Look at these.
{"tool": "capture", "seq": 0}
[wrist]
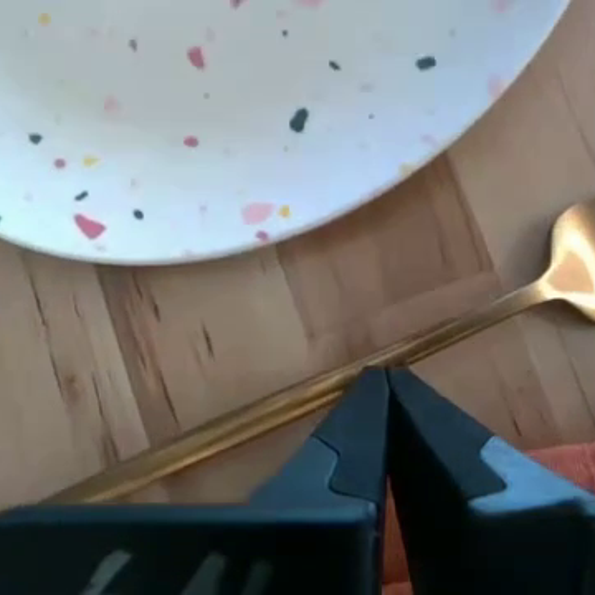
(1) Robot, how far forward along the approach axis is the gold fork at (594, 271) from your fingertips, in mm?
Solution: 12 millimeters.
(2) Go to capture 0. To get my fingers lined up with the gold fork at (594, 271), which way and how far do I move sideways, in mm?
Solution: 43 millimeters right.
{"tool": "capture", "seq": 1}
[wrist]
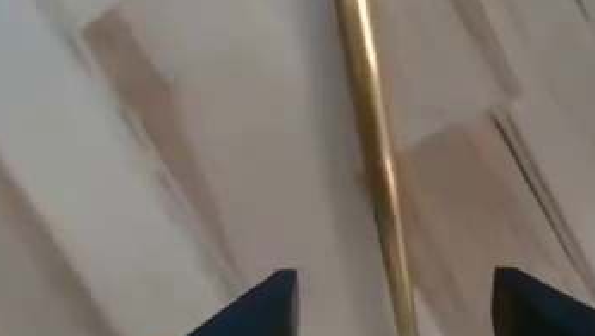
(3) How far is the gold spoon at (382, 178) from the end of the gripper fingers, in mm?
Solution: 40 millimeters.
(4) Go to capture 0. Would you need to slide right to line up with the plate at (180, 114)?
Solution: Nope.
